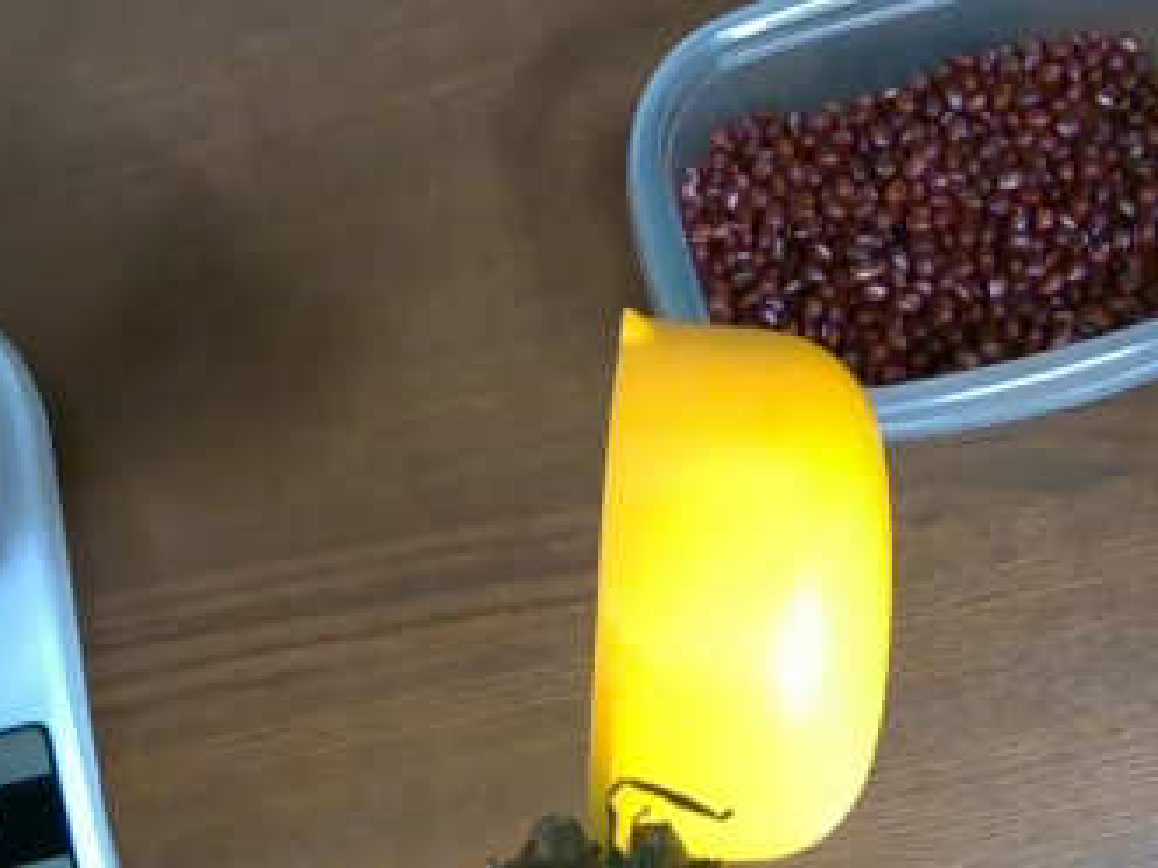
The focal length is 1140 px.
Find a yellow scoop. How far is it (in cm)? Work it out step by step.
Position in the image: (746, 491)
Edge pixels: (731, 859), (758, 335)
Apparent size = √((758 - 731)² + (859 - 335)²) = 525 px
True size ≈ 5.0 cm
Distance from the camera = focal length × true size / apparent size = 1140 × 5.0 / 525 = 10.9 cm
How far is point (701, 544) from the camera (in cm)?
9.9
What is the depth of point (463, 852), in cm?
32.6
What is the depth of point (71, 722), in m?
0.326
